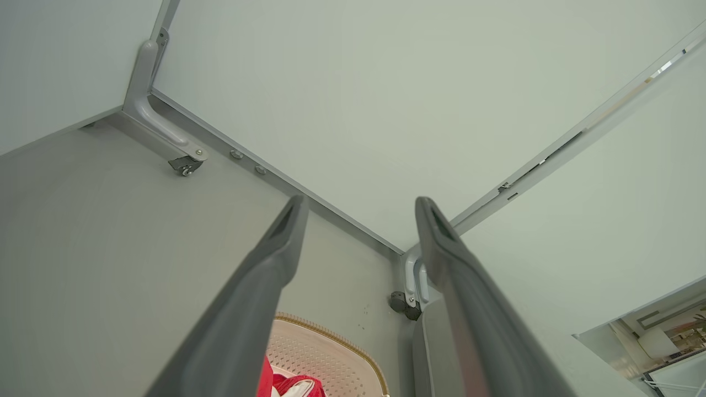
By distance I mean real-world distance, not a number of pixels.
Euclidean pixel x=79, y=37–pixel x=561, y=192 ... 115.7 cm
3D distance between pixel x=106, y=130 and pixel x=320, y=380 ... 74.4 cm
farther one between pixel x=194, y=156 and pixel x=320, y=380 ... pixel x=194, y=156
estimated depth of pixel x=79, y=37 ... 38.0 cm
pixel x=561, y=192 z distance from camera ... 81.1 cm
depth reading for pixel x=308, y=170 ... 81.3 cm
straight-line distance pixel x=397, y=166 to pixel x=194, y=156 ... 53.7 cm
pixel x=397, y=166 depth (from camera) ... 79.3 cm
